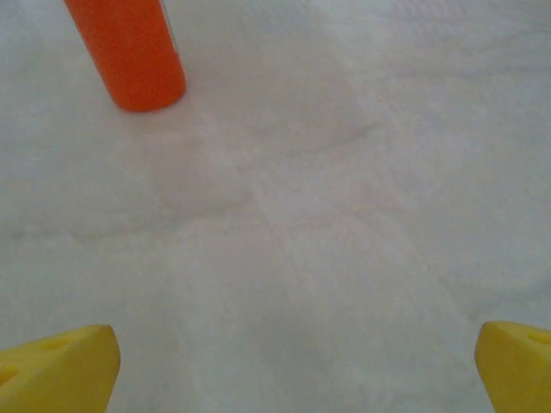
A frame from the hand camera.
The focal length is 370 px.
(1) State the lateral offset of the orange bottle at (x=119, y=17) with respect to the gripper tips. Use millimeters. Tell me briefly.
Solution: My estimate is 98 millimeters left.
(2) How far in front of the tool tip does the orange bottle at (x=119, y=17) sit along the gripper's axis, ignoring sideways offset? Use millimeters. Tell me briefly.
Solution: Estimated 156 millimeters.
